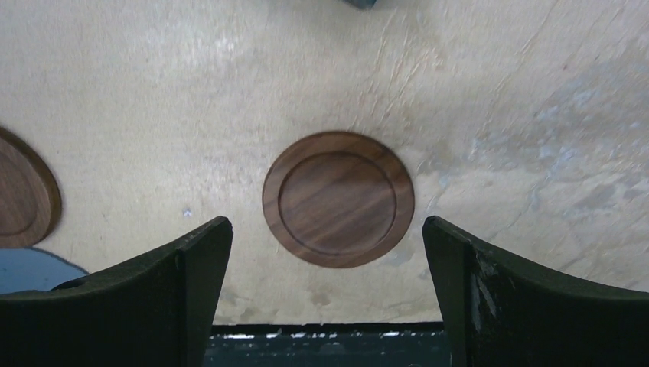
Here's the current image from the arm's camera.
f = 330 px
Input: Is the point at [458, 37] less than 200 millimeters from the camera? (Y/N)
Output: Y.
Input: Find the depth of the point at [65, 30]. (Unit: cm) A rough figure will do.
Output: Somewhere near 17 centimeters.
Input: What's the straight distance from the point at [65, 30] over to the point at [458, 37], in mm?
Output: Roughly 200 millimeters.
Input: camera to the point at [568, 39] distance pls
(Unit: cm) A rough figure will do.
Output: About 16 centimeters.
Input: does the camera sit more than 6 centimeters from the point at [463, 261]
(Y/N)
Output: Y.
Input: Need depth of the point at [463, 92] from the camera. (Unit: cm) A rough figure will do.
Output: The camera is 17 centimeters from the point at [463, 92].
